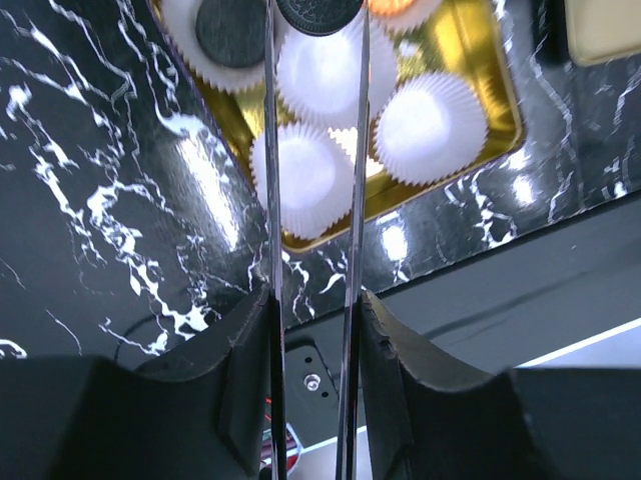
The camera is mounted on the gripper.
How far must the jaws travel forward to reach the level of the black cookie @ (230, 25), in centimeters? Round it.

around 17 centimeters

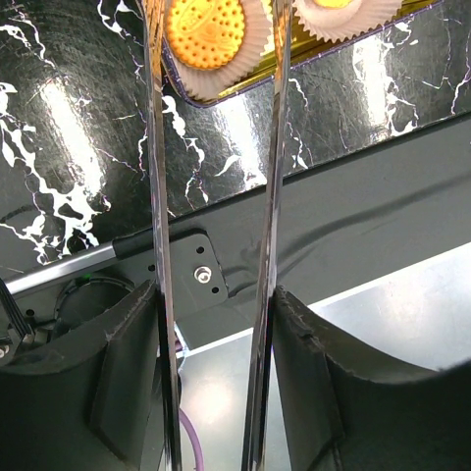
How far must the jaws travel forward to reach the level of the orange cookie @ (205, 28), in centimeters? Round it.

around 16 centimeters

